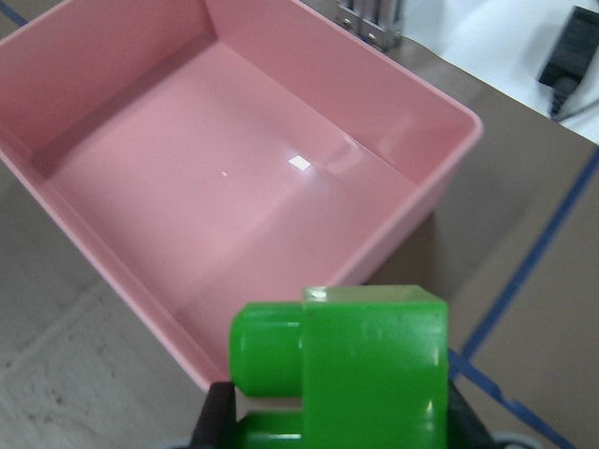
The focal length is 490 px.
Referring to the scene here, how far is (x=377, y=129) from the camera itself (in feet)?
1.279

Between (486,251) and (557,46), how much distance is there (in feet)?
0.887

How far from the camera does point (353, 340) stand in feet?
0.423

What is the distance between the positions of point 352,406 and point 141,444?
0.260 metres

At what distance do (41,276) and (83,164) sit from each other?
0.348ft

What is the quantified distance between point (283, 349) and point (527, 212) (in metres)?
0.312

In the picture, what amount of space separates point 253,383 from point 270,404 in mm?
29

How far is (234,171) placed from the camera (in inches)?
16.64

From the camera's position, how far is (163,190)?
16.52 inches

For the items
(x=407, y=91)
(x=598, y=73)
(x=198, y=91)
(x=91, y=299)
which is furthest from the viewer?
(x=598, y=73)

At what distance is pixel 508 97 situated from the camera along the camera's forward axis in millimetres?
437

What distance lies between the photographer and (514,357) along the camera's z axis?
339 mm

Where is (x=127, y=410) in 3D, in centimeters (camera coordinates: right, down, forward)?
(-12.2, 13.1, 34.3)

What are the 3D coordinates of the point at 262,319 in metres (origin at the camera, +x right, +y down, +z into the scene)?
(-0.011, 0.028, 0.142)

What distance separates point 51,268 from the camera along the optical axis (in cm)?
39.8

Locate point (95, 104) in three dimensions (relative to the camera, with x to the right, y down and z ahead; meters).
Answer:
(-0.185, -0.109, 0.444)

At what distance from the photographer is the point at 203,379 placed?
0.247 meters

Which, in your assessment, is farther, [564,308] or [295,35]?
[295,35]

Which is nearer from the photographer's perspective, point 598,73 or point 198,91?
point 198,91

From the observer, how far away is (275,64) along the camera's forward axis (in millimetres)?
447

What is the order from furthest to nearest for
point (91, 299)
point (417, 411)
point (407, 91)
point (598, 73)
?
point (598, 73), point (91, 299), point (407, 91), point (417, 411)

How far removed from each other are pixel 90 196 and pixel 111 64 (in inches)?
4.54
